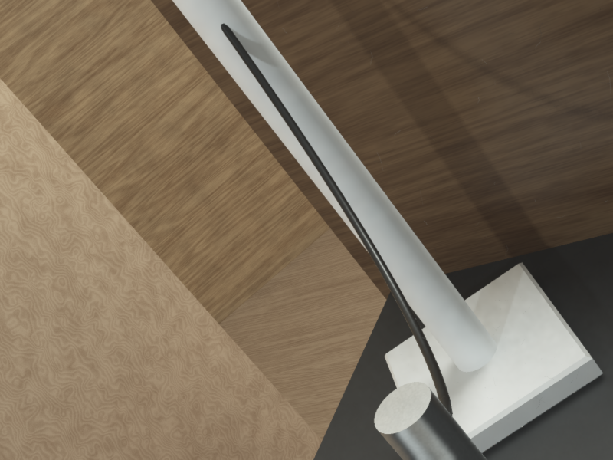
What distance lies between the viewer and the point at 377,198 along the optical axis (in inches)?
20.67

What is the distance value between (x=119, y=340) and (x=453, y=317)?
316 millimetres

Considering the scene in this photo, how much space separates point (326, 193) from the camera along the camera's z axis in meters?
0.522

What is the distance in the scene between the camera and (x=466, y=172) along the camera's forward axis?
2.058ft

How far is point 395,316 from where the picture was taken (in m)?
0.690

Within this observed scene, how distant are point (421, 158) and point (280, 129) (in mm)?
152

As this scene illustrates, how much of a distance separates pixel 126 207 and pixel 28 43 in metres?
0.443

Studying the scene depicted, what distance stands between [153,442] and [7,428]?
0.402 ft

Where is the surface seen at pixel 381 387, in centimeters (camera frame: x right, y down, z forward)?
(4.5, 9.4, 63.9)

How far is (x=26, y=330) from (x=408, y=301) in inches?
11.88

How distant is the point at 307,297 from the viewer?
8.323 feet

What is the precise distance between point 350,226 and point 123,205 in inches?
81.90

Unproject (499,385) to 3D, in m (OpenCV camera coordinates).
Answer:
(0.099, 0.080, 0.549)

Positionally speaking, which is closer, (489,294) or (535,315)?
(535,315)

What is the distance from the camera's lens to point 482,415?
1.767 ft

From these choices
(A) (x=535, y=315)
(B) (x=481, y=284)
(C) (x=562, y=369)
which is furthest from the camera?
(B) (x=481, y=284)

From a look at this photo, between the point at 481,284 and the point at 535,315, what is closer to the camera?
the point at 535,315

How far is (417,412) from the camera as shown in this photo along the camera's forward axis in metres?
0.264

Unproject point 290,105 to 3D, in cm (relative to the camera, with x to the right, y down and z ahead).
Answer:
(-0.7, -5.8, 49.7)

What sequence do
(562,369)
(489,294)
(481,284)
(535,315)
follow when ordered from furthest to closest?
(481,284) → (489,294) → (535,315) → (562,369)

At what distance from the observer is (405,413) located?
26.7cm

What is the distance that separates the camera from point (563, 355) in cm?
53.6

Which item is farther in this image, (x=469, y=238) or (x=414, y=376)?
(x=469, y=238)
